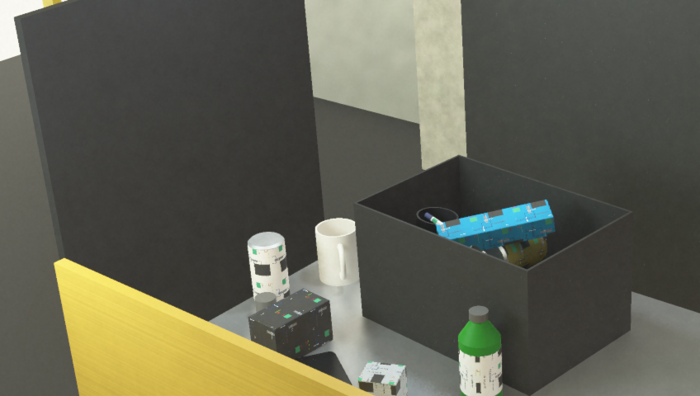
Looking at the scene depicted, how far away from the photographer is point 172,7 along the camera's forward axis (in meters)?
2.334

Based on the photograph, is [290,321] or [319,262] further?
[319,262]

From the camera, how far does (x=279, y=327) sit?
6.843 feet

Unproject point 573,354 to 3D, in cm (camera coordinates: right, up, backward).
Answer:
(35.6, -24.9, -204.4)

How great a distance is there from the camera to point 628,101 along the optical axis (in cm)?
242.6

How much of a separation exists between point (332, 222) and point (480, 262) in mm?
480

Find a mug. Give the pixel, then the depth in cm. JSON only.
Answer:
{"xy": [337, 252], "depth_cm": 232.9}

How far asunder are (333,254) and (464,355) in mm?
454

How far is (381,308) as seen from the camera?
2201mm

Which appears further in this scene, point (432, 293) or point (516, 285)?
point (432, 293)

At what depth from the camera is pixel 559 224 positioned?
7.152ft

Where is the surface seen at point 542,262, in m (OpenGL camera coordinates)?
(0.288, -0.097, -1.920)

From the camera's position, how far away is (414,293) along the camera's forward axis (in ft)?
6.951

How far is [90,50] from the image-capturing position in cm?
222.0

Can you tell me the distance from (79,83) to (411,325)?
707 mm

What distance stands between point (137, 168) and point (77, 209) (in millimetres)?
145

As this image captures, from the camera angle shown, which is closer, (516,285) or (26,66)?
(516,285)

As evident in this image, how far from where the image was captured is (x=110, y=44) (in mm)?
2249

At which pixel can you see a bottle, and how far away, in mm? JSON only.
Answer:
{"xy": [480, 355], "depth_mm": 1937}
